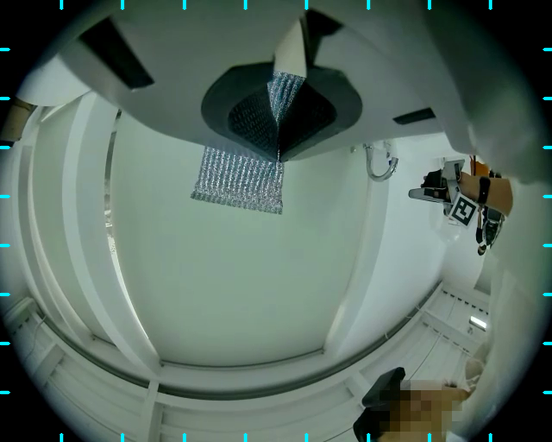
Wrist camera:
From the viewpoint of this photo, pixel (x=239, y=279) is 62.7 cm away.
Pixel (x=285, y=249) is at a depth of 65.1 cm.
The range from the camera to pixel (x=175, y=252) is 53.1 cm.
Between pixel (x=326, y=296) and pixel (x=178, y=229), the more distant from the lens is pixel (x=326, y=296).
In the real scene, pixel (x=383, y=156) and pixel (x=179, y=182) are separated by 98.0 cm, point to point.
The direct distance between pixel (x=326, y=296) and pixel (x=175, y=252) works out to 93.9 cm.
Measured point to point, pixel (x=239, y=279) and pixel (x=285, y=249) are 28.4 cm apart.
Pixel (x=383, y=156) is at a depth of 50.8 cm.
